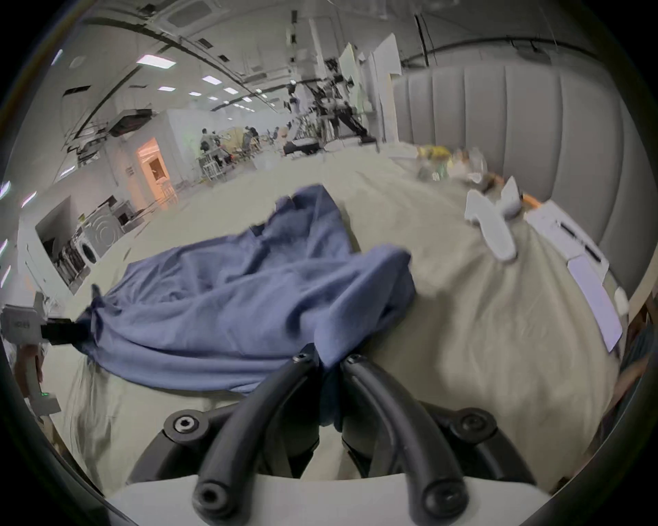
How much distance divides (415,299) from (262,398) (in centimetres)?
16.5

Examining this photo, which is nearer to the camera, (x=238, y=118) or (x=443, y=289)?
(x=443, y=289)

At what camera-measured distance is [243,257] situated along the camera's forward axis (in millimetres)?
270

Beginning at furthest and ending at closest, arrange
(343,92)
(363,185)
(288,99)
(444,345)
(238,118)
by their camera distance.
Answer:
(238,118) > (288,99) > (343,92) > (363,185) > (444,345)

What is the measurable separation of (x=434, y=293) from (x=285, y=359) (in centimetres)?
15.4

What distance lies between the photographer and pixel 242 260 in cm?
26.5

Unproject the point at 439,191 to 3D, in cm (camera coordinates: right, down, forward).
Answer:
(22.4, -14.7, 33.9)

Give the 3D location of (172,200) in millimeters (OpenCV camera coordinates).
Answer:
(-4255, -1714, 3986)

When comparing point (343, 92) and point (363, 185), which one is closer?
point (363, 185)

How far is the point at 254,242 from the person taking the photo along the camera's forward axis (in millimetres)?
276

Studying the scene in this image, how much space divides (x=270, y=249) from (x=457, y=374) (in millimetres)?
260

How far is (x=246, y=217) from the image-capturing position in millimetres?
396

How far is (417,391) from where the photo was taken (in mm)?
117

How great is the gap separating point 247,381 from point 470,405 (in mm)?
177

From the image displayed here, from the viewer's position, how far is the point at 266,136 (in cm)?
515.6

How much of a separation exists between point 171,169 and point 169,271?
288.55 inches

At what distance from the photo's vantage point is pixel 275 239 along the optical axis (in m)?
0.272

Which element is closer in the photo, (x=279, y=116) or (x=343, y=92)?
(x=343, y=92)

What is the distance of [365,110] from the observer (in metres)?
2.671

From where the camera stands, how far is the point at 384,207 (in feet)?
1.060

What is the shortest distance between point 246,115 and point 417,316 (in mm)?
7064

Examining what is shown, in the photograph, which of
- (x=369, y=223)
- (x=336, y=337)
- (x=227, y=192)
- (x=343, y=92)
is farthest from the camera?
(x=343, y=92)

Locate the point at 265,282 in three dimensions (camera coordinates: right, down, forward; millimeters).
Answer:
(-65, 20, 191)
